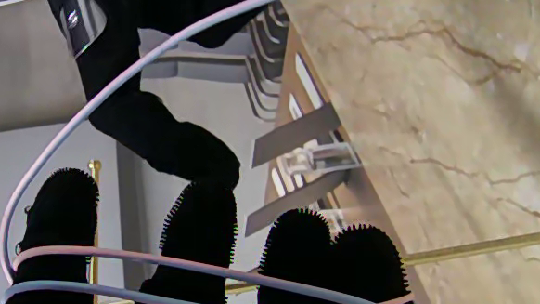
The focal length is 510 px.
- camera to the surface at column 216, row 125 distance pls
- 77.5 cm
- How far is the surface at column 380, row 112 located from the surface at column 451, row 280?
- 17.7 cm
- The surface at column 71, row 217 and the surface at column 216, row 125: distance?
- 66.6 cm
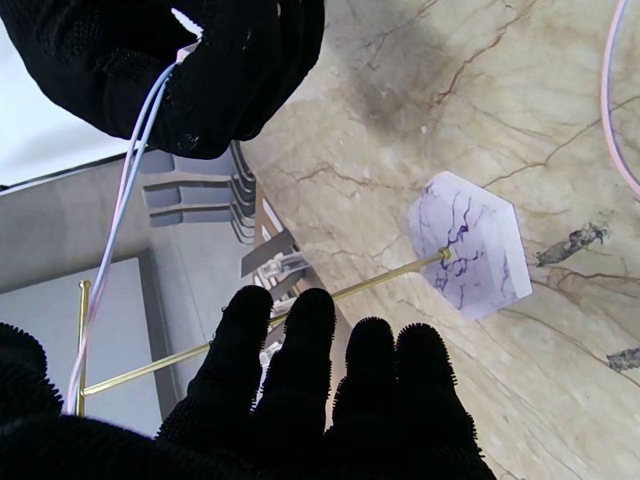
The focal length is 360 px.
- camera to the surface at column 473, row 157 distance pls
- 22.6 cm
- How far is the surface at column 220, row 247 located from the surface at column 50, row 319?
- 34.3 cm
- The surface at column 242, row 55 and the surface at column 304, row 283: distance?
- 59.0 cm
